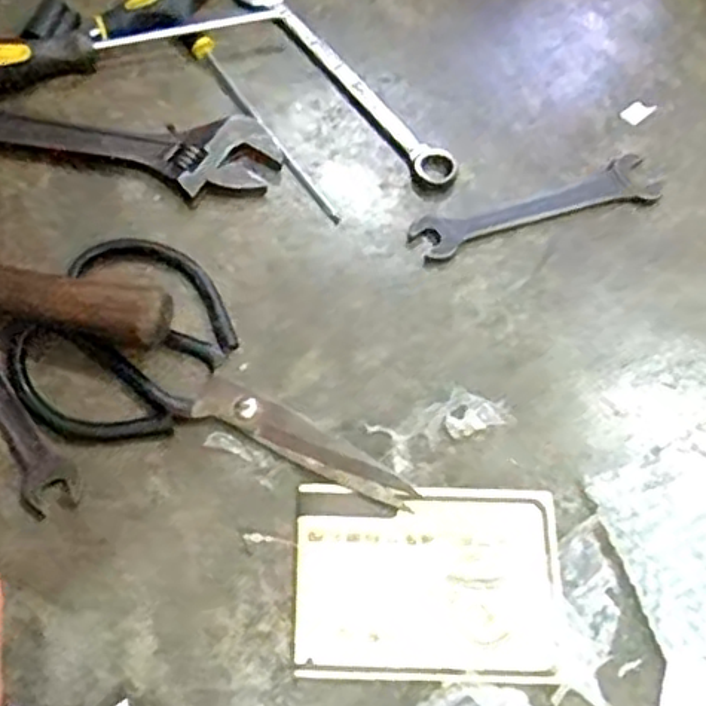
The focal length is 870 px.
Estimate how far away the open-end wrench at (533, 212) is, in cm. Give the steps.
Edges: (410, 244), (650, 179)
Physical size across the view ≈ 14.8 cm
Apparent size = √((650 - 410)² + (244 - 179)²) = 249 px
Distance = focal length × physical size / apparent size = 870 × 14.8 / 249 = 51.7 cm
